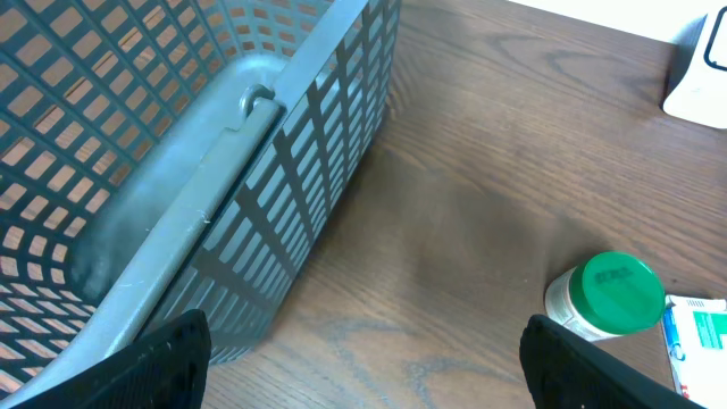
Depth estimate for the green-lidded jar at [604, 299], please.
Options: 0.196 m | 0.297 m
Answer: 0.297 m
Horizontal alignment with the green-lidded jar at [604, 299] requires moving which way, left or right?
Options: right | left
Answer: right
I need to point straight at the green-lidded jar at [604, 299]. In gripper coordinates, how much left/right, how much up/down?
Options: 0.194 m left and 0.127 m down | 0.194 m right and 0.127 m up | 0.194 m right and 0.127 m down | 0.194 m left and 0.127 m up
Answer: 0.194 m right and 0.127 m down
